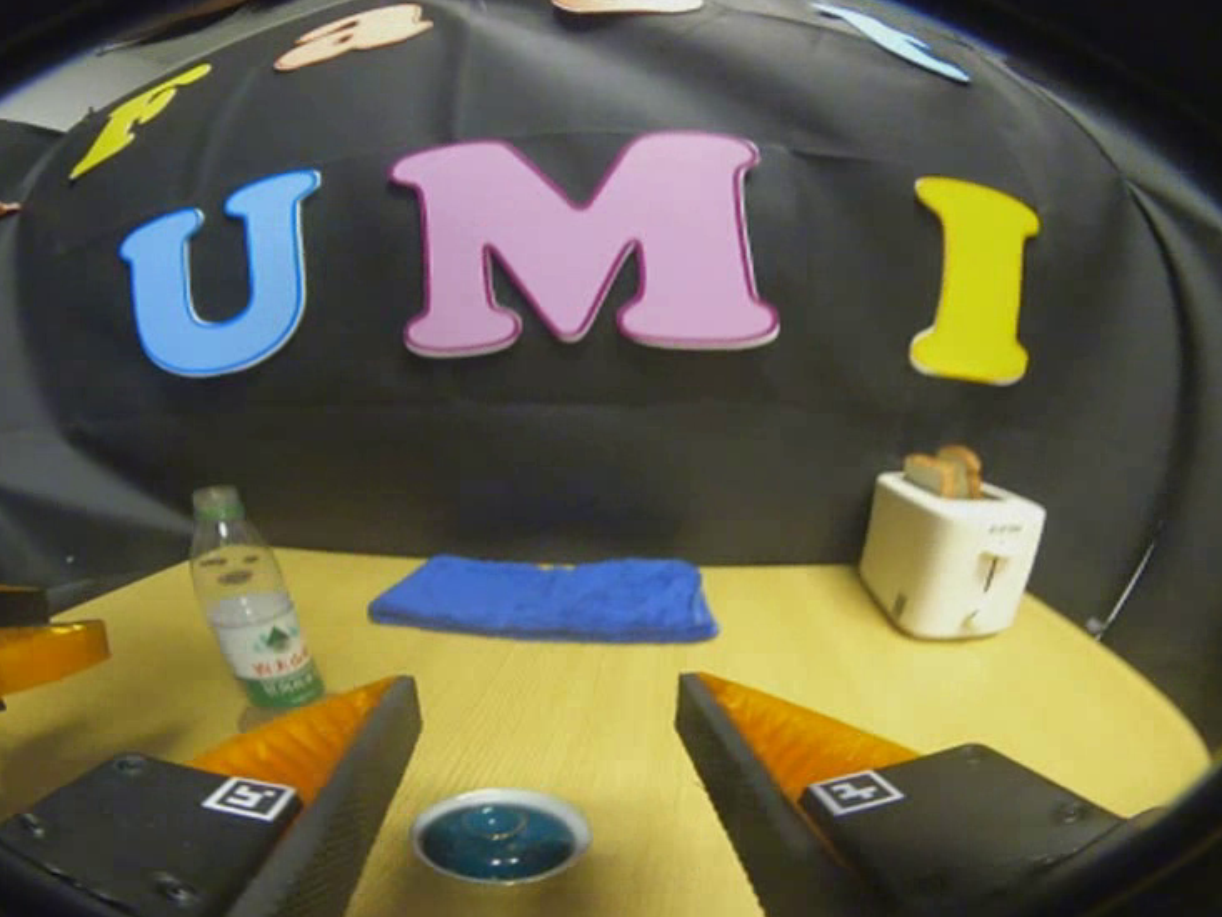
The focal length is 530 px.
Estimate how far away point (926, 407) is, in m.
0.510
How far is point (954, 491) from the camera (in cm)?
42.2
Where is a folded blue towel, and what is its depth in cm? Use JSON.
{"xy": [540, 597], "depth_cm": 56.6}
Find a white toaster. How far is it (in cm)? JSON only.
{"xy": [949, 556], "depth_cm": 37.6}
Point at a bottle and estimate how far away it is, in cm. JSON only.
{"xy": [249, 606], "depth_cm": 29.8}
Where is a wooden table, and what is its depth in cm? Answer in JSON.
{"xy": [807, 664], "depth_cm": 42.0}
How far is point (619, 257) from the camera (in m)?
0.510
